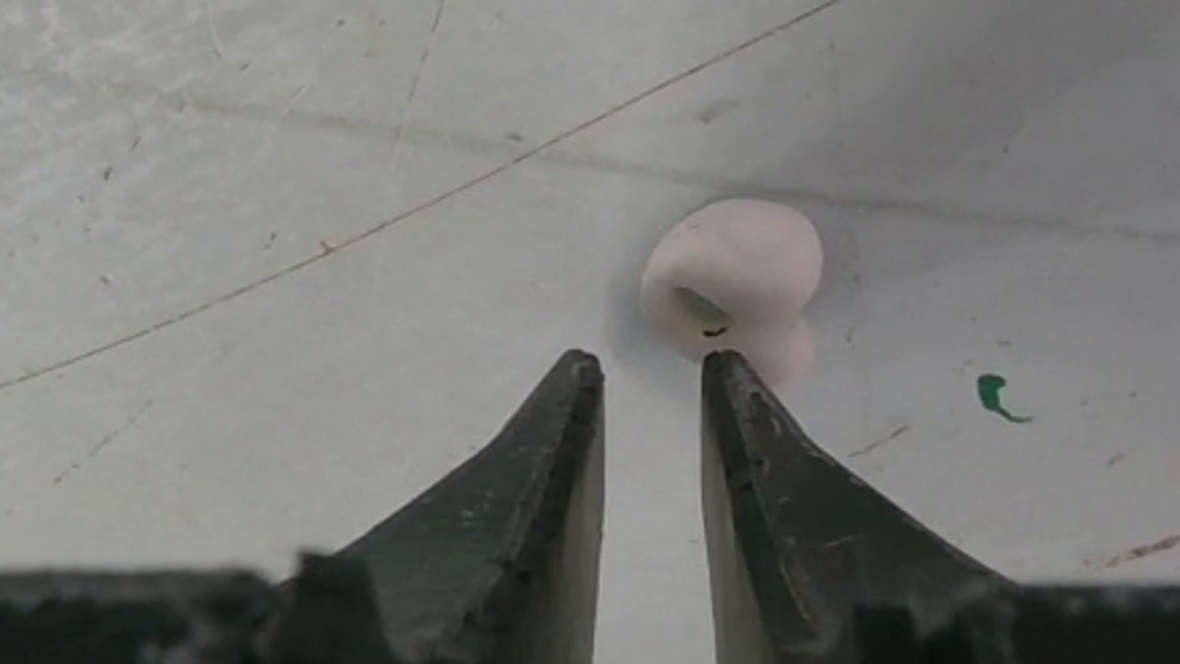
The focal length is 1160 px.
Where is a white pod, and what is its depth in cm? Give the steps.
Location: (732, 270)
Endpoints: (644, 281), (810, 297)
Size in the image = sqrt((810 - 644)^2 + (297 - 281)^2) = 167 px
Real size ≈ 2.3 cm
Distance = focal length * real size / size in the image = 1160 * 2.3 / 167 = 16.0 cm
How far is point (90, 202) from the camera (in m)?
0.142
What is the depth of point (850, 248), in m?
0.153
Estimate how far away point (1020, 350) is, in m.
0.165
